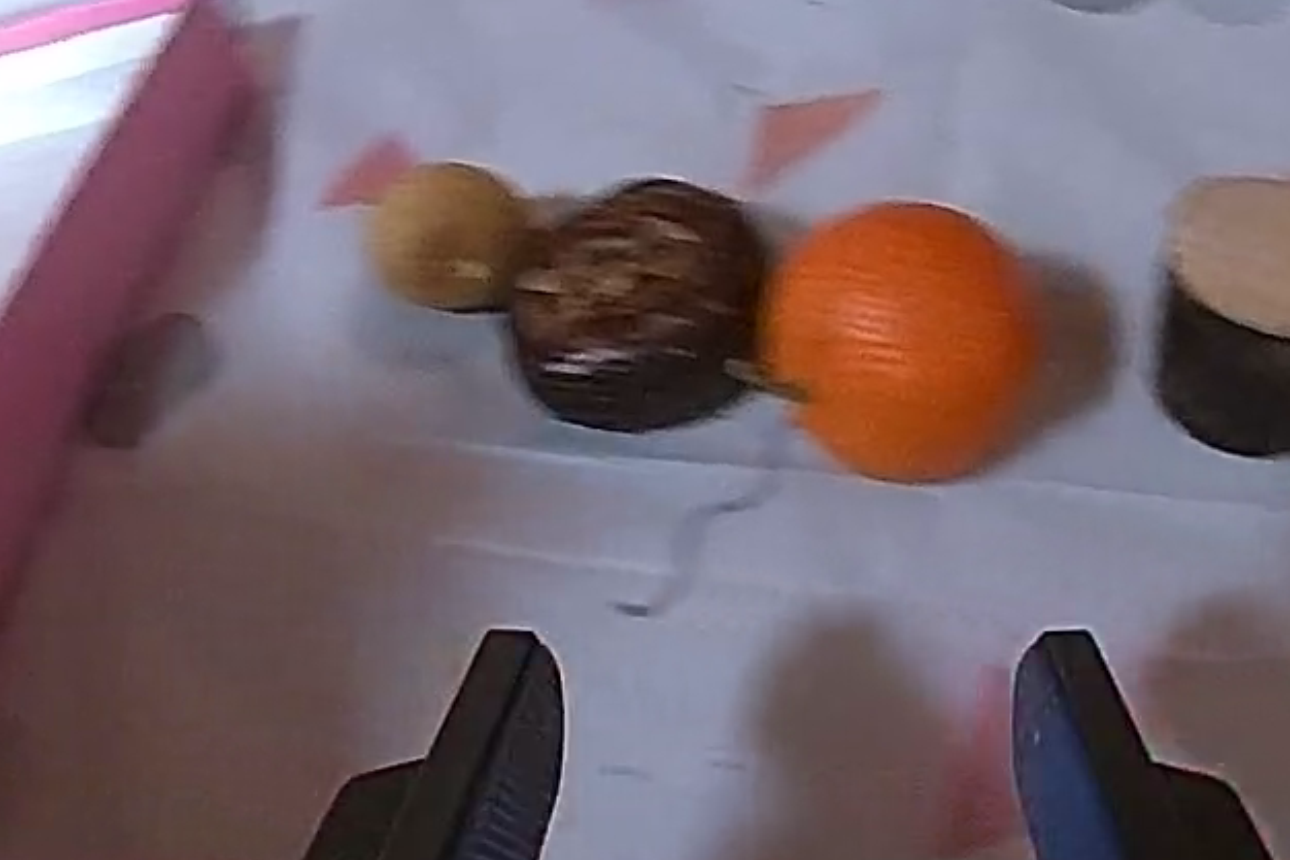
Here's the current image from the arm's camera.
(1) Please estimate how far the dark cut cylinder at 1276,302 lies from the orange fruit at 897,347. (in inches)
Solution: 2.1 inches
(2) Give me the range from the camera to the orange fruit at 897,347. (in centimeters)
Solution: It's about 16.4 centimeters away.
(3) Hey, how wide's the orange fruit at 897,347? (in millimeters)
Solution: Around 38 millimeters across.
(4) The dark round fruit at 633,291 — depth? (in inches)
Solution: About 7.3 inches.
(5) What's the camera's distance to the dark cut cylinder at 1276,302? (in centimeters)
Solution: 16.6 centimeters.
